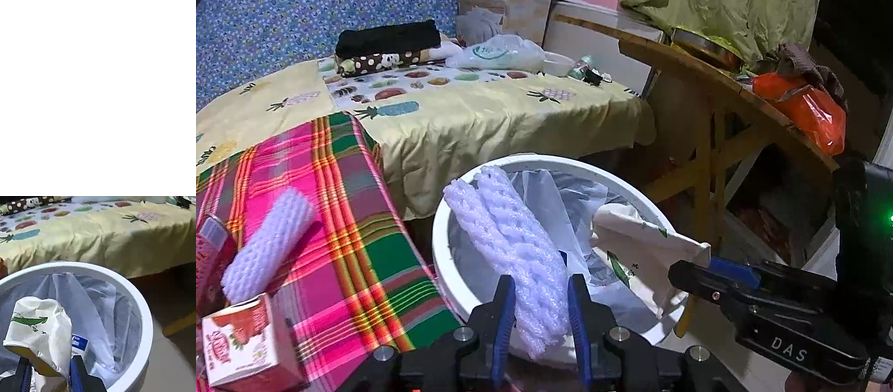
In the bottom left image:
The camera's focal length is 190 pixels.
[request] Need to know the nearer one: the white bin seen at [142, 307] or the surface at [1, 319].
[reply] The white bin seen at [142, 307], by the look of it.
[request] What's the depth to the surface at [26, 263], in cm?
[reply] It's 55.1 cm away.
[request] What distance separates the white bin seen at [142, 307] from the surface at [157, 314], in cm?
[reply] Best guess: 73.7 cm.
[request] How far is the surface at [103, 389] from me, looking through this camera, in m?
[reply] About 0.085 m from the camera.
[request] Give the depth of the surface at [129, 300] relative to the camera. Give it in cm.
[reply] It's about 25.0 cm away.
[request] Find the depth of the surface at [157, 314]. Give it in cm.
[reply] Its depth is about 91.3 cm.
